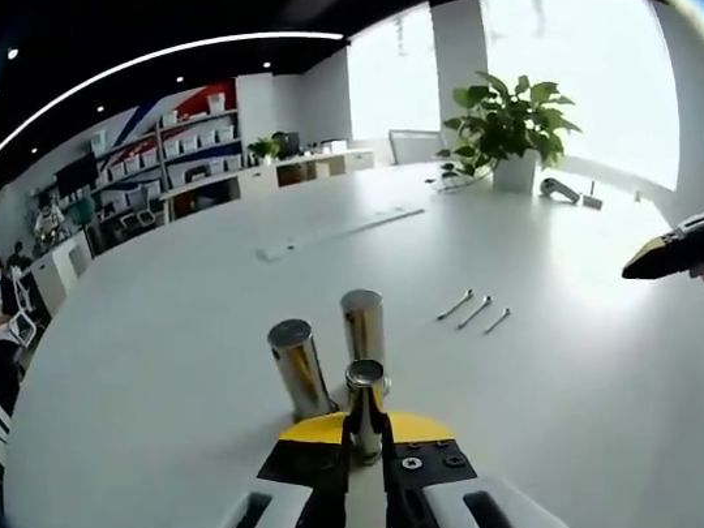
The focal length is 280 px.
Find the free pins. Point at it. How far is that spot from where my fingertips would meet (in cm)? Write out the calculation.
Where the fingertips would meet: pixel (366, 422), depth ≈ 11.6 cm
Free pins: pixel (300, 366), depth ≈ 11.4 cm
Forward = object depth - fingertip depth = 11.4 - 11.6 = -0.2 cm
Right of the fingertips ≈ -2.9 cm
Down from the fingertips ≈ -2.7 cm
Total distance = √(forward² + right² + down²) = √((-0.2)² + (-2.9)² + (-2.7)²) = 4.0 cm
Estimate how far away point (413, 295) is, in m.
0.248
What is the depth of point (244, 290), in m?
0.283
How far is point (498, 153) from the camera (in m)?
0.576
